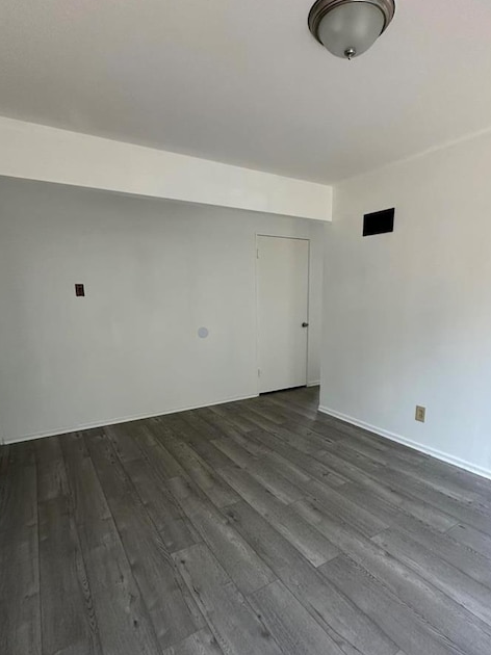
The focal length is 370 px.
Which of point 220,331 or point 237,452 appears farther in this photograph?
point 220,331

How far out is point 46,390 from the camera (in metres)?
3.57

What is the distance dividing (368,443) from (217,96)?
274 cm

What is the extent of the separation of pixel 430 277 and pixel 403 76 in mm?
1441

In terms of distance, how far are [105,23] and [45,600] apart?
238 centimetres

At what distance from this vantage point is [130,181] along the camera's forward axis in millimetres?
2737

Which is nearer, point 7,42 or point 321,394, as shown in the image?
point 7,42

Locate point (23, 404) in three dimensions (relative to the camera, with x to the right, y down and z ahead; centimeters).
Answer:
(-203, 74, 348)

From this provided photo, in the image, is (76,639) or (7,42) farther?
(7,42)

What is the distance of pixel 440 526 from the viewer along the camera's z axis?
75.6 inches

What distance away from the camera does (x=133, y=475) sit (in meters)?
2.69

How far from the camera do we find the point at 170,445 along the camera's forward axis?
322 centimetres

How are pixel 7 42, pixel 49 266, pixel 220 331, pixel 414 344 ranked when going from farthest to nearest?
pixel 220 331 > pixel 49 266 > pixel 414 344 > pixel 7 42

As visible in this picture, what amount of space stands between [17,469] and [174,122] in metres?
2.74

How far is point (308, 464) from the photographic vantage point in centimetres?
275

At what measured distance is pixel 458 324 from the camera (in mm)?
2600

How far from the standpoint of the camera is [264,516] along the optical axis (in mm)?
2112

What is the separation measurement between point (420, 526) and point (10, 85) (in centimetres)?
316

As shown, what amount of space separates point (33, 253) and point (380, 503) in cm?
347

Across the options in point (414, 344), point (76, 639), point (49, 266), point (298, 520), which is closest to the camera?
point (76, 639)

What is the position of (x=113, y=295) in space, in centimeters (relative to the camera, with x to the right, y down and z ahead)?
(-128, -28, 379)

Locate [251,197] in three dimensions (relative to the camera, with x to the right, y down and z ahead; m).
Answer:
(0.07, -1.07, 3.25)

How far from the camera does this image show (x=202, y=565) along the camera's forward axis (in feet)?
5.70
